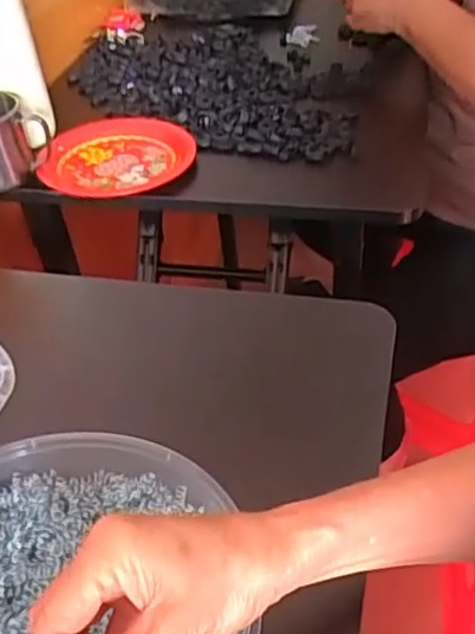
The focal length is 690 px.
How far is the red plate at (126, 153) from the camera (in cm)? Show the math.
Edges: (39, 162), (194, 161)
Real span: about 17.1 cm
Span in pixels = sqrt((194 - 39)^2 + (162 - 161)^2) = 155 px
Distance from the camera = focal length * real span / span in pixels = 690 * 17.1 / 155 = 76.1 cm
